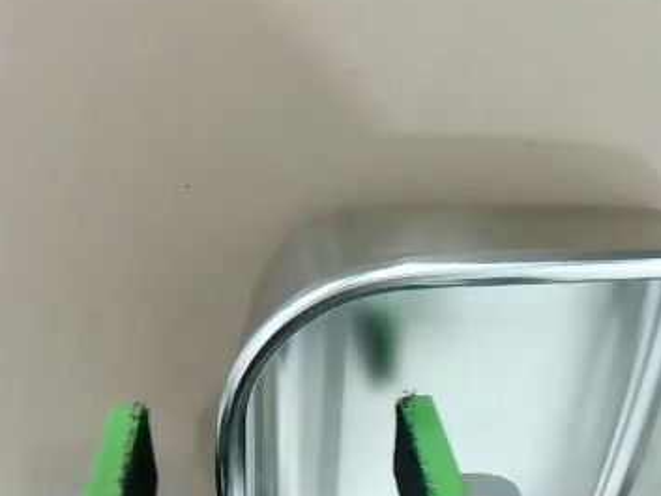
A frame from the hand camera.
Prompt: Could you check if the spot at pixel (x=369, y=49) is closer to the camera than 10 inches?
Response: yes

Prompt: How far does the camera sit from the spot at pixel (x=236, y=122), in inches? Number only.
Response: 5.8

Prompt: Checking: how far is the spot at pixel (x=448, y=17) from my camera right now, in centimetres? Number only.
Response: 14.4

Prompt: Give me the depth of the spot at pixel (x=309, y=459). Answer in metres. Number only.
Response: 0.182

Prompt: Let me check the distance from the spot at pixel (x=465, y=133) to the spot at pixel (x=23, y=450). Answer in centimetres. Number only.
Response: 14.5

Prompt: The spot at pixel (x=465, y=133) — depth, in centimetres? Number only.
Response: 15.4

